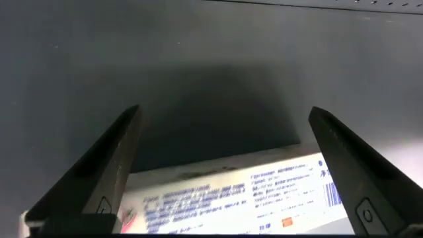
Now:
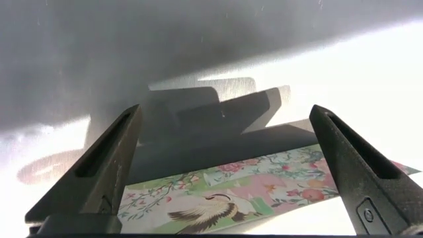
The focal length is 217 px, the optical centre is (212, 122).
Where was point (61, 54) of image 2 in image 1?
hidden
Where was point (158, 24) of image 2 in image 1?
[162, 143]
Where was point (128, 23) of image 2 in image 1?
[139, 141]
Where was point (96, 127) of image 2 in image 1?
hidden
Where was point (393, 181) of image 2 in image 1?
on the gripper
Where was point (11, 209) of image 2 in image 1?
out of view
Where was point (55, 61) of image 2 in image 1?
hidden
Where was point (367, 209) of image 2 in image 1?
on the gripper
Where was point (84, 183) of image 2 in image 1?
on the gripper
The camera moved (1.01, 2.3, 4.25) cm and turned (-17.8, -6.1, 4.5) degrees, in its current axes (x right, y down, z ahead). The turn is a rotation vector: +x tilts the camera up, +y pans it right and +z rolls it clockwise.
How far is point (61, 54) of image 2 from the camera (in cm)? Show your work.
Match in image 1: hidden, so can't triangulate
Depth ~ 11.9 cm
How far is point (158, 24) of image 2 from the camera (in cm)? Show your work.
Match in image 1: (162, 143)
Lens distortion: small
With the camera's turn undone = (162, 143) rotated by (17.8, 6.1, -4.5) degrees = (185, 78)
Disparity in y = 78 - 24 = 54 px
Pixels from centre = 78 - 122 = -44 px
Depth = (focal length * move down - pixels from centre * move ahead) / disparity = (217 * 2.3 - (-44) * 4.25) / 54 = (499.1 - (-187)) / 54 = 686.1 / 54 = 12.7 cm
